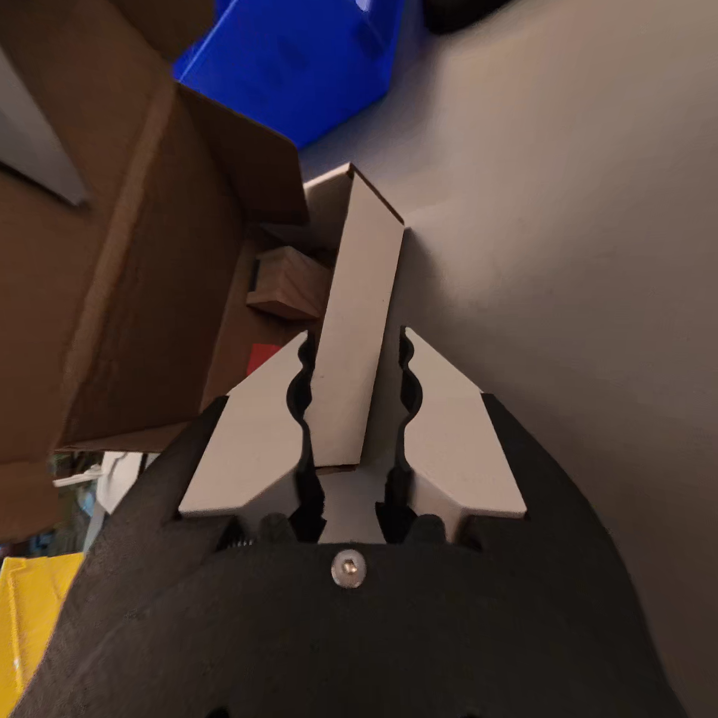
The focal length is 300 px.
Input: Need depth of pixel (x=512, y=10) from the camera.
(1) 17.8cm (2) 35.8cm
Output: 1
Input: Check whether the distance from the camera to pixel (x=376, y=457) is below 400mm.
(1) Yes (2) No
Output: 1
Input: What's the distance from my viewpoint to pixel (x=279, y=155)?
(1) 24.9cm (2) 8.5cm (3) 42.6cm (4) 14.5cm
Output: 4
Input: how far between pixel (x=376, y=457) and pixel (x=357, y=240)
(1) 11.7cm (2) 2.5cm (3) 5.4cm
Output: 1
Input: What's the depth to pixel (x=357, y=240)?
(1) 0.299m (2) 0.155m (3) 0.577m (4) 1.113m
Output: 2
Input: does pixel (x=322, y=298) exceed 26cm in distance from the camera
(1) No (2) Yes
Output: 1
